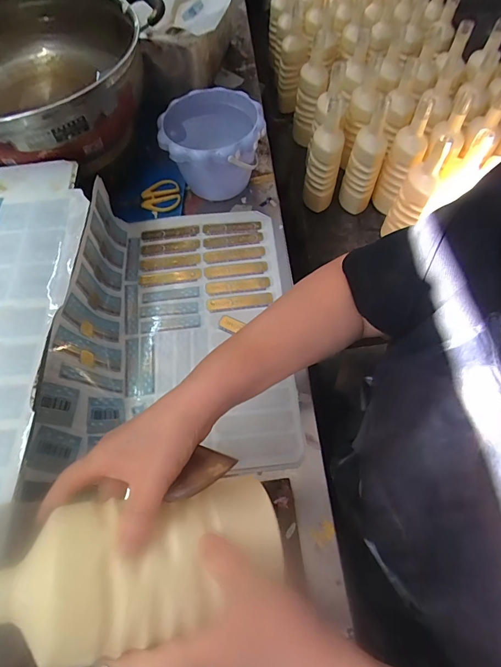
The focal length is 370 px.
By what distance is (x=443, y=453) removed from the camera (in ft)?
0.872

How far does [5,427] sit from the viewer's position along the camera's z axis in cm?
34.1

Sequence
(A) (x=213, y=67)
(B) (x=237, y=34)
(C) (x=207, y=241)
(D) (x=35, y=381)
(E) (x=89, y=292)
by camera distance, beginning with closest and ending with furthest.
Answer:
(D) (x=35, y=381) → (E) (x=89, y=292) → (C) (x=207, y=241) → (A) (x=213, y=67) → (B) (x=237, y=34)

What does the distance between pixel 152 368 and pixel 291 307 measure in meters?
0.226

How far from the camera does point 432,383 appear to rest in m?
0.276

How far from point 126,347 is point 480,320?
0.415 meters

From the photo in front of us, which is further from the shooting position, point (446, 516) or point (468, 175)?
point (468, 175)

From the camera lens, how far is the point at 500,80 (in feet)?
2.896

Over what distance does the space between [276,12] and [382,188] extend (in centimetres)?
71.4

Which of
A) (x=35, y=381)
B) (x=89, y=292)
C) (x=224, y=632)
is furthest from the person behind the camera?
(x=89, y=292)

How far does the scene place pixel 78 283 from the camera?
456 mm

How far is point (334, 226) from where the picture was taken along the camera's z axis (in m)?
0.918

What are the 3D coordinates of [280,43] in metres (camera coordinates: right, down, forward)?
(0.091, -0.888, 1.138)

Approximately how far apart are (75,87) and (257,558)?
2.244ft

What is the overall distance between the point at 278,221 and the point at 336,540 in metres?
0.447

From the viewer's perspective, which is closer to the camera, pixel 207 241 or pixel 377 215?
pixel 207 241

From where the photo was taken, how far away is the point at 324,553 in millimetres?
396

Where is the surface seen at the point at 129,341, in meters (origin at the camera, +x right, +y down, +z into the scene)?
(-0.165, 0.011, 0.512)

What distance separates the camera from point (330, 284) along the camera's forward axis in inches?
14.53

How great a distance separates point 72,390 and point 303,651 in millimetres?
333

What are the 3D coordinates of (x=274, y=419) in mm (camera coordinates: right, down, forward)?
(30, 106, 457)

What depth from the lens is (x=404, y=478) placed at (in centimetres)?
29.3

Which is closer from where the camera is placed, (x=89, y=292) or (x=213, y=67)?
(x=89, y=292)
